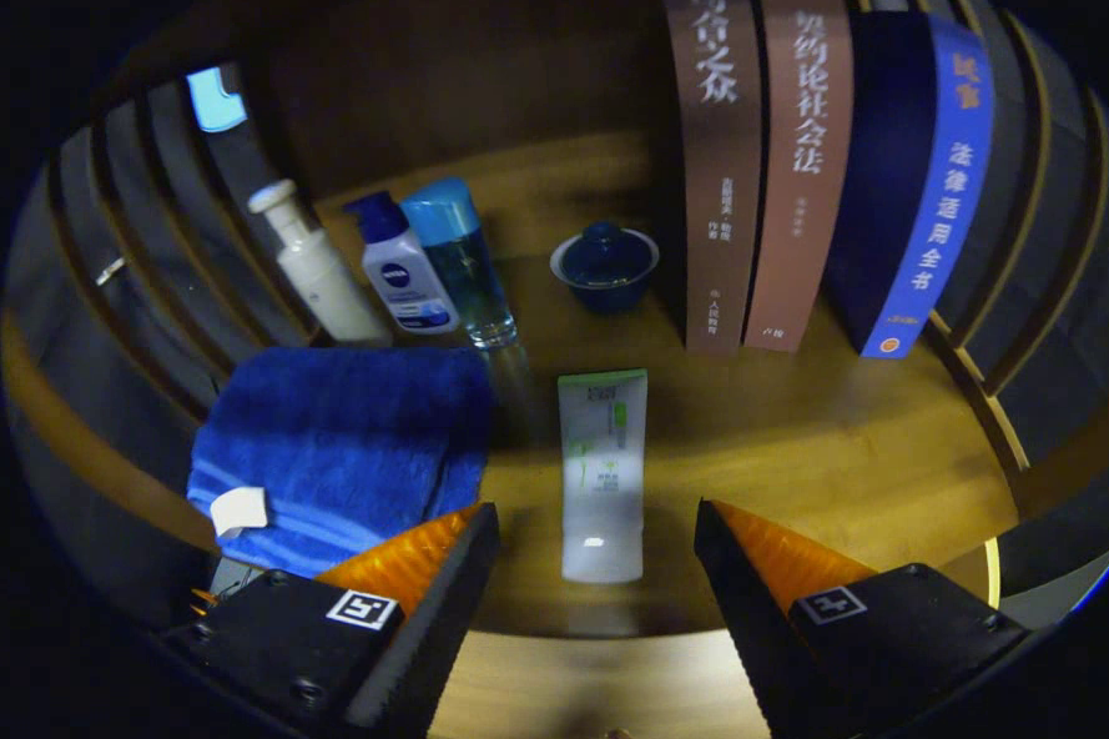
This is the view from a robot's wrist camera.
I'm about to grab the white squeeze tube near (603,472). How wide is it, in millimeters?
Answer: approx. 42 mm
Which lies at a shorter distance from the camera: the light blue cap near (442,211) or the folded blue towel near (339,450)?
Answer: the folded blue towel
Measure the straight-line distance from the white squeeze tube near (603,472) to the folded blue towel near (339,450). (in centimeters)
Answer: approx. 13.6 cm
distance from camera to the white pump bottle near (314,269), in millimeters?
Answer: approx. 227 mm
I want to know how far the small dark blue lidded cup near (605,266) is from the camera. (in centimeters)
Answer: approx. 26.7 cm
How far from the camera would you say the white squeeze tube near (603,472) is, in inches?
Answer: approx. 8.1 in
